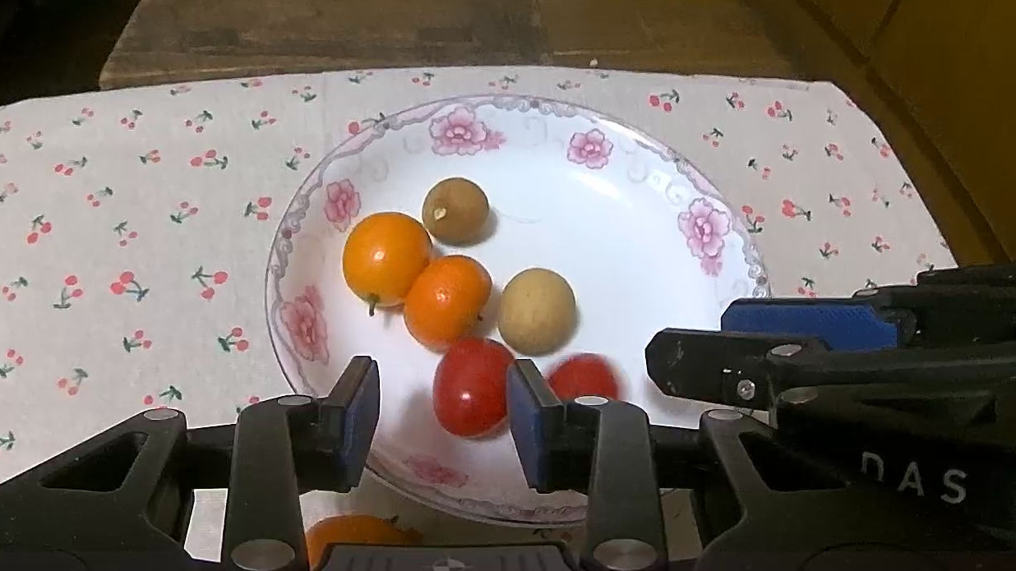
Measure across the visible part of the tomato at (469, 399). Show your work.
Real size ≈ 3.1 cm
Edges: (464, 436), (478, 339)
Apparent size = √((478 − 464)² + (436 − 339)²) = 98 px
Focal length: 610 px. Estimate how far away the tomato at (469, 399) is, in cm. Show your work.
Distance from the camera = focal length × real size ÷ apparent size = 610 × 3.1 ÷ 98 = 19.3 cm
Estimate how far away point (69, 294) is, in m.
0.23
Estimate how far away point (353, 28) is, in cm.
35.8
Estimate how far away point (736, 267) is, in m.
0.23
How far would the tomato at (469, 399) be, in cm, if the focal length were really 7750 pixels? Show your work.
Distance from the camera = focal length × real size ÷ apparent size = 7750 × 3.1 ÷ 98 = 245.2 cm
